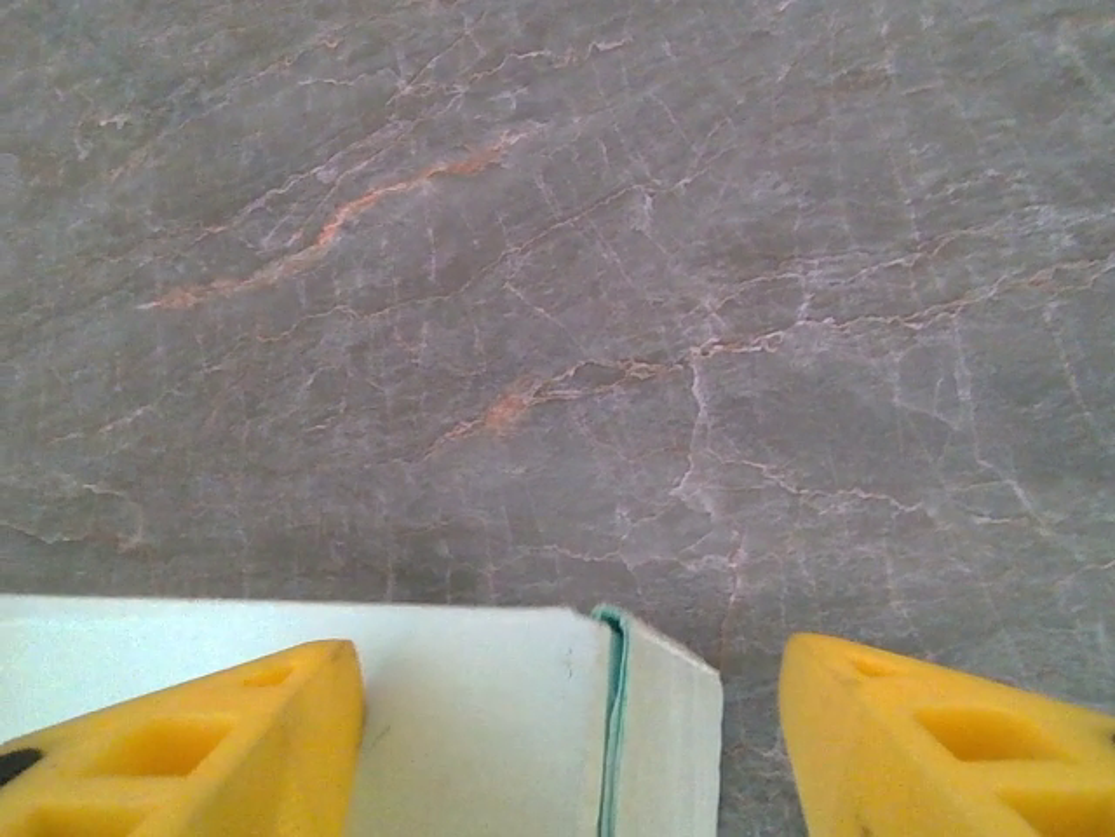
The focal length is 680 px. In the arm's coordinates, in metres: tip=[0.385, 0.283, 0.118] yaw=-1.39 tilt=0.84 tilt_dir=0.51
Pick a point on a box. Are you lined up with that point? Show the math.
Box: pixel (544, 722)
Going straight down, the gripper lands at: (568, 669)
Offset right in the image ≈ -0.003 m
Offset up in the image ≈ -0.007 m
Image right, in the arm's axes = (cos(yaw), sin(yaw)) = (cos(-1.39), sin(-1.39)) = (0.180, -0.984)
Image up, in the arm's axes = (-sin(yaw), cos(yaw)) = (0.984, 0.180)
Move = offset right · image right + offset up · image up = -0.003 · (0.180, -0.984) + (-0.007) · (0.984, 0.180) = (-0.007, 0.002) m
Goal = tip + move = (0.385, 0.283) + (-0.007, 0.002) = (0.378, 0.285) m
Distance to move = √((-0.007)² + 0.002²) = 0.007 m
Lined up (within 0.02 m)? 0.007 < 0.02, so yes
